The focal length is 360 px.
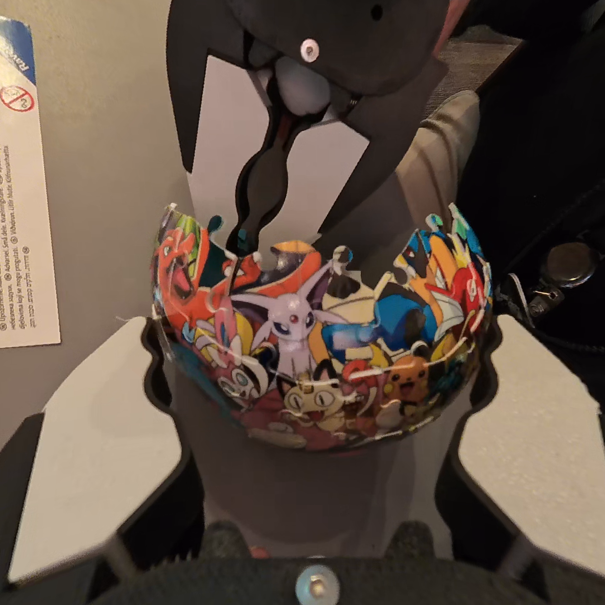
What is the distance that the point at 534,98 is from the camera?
0.27 meters

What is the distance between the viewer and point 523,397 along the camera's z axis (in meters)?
0.08

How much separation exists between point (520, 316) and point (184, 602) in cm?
25.9

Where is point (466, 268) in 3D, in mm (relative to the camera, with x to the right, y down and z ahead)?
(53, -10, 115)

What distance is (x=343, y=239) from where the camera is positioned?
24.5 cm

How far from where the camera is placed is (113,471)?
0.07 meters

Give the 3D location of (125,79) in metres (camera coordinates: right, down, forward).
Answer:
(-0.089, -0.112, 0.204)

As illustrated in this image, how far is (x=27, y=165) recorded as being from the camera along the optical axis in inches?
6.95

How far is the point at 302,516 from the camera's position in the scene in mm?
195

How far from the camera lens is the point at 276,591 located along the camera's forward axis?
1.78 inches

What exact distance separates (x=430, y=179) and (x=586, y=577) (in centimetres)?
34.1

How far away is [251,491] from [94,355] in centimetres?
12.5

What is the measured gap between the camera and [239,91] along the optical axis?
0.14 metres

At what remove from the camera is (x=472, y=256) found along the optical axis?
0.12 m

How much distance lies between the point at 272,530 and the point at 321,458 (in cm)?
4.6

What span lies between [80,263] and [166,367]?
0.201 ft

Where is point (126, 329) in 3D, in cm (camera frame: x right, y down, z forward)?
(-5.2, 0.9, 11.2)
